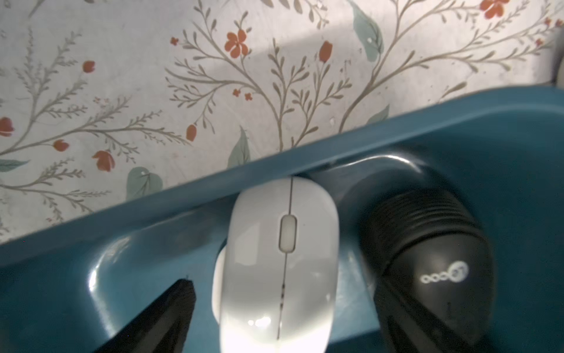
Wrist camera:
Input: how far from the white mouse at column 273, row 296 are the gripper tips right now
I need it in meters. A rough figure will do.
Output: From the fingertips, the distance to the white mouse at column 273, row 296 comes to 0.01 meters.
